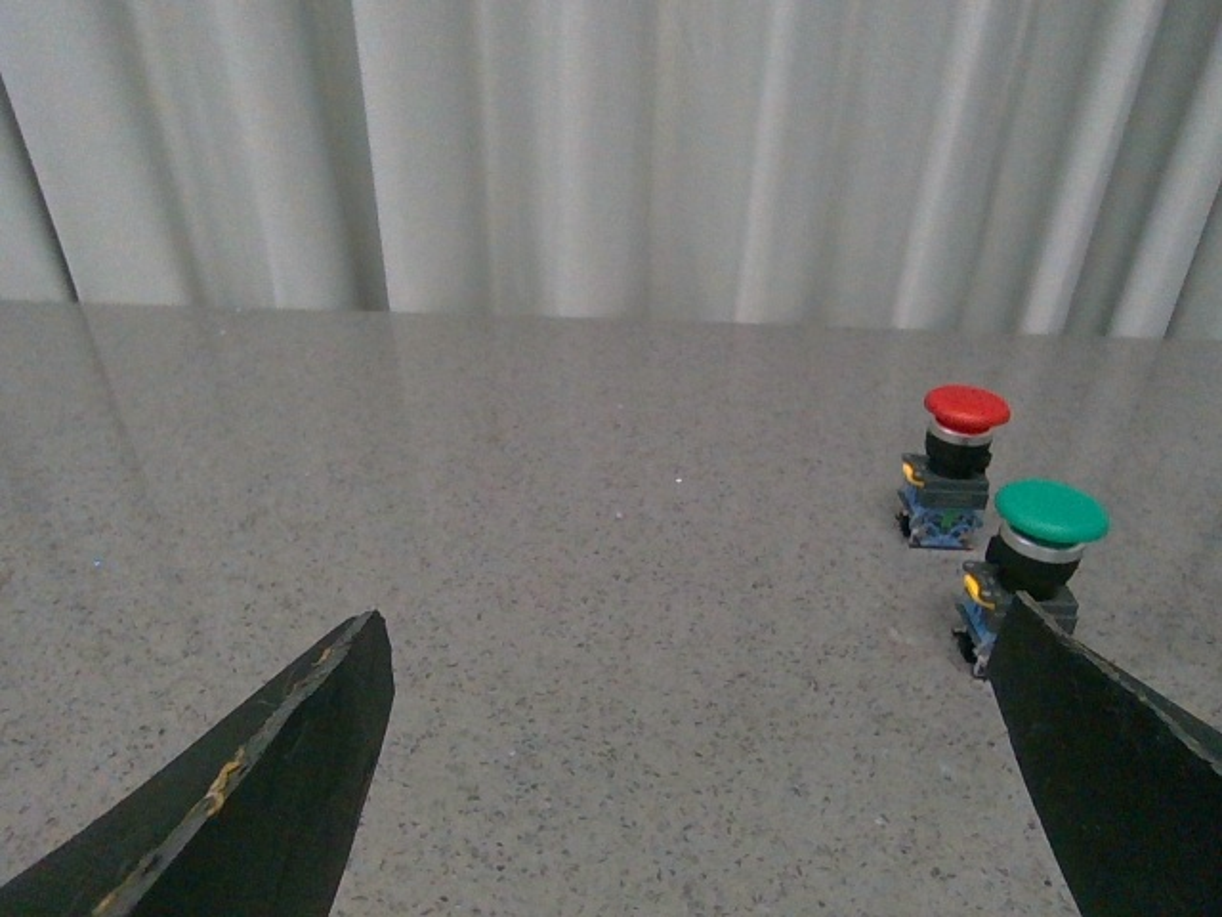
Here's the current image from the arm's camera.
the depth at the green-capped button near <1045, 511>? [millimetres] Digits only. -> 277
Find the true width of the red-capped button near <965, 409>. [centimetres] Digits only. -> 3.6
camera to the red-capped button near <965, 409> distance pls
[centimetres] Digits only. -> 34.9
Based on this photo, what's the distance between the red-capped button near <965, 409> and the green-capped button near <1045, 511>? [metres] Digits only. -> 0.084
